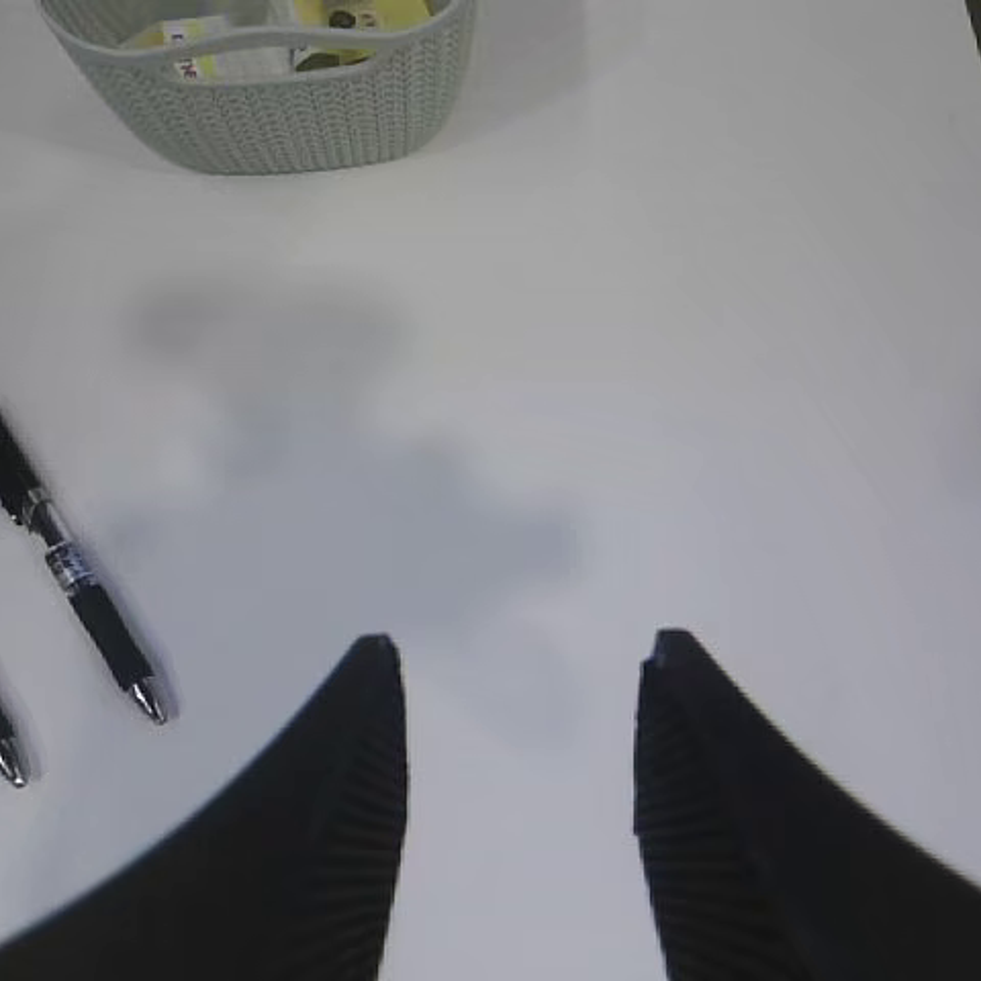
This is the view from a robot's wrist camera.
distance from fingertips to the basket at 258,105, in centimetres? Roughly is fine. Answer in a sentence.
The Euclidean distance from the gripper fingertips to the basket at 258,105 is 29 centimetres.
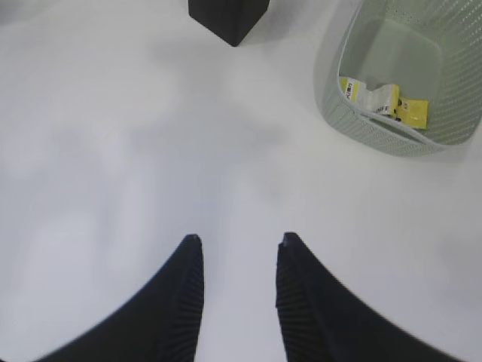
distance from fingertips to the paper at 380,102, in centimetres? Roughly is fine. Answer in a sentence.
The Euclidean distance from the gripper fingertips to the paper at 380,102 is 37 centimetres.
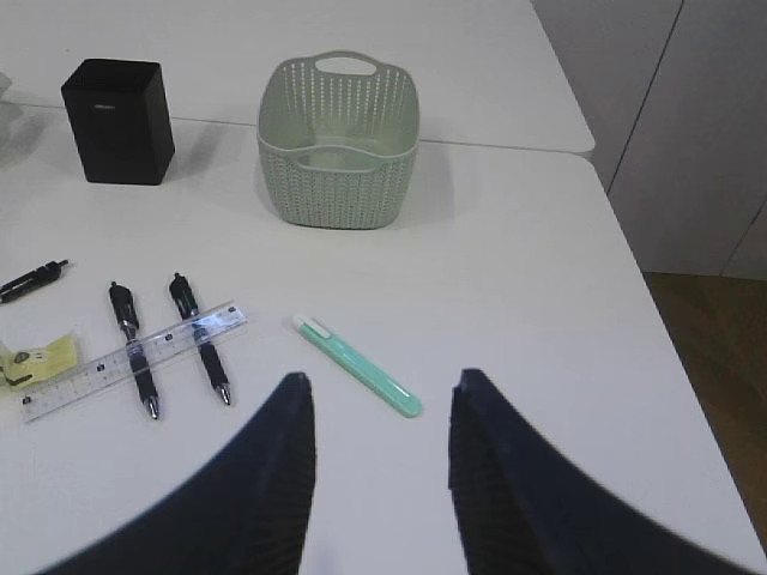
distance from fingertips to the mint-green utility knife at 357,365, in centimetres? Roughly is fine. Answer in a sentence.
The Euclidean distance from the gripper fingertips to the mint-green utility knife at 357,365 is 33 centimetres.
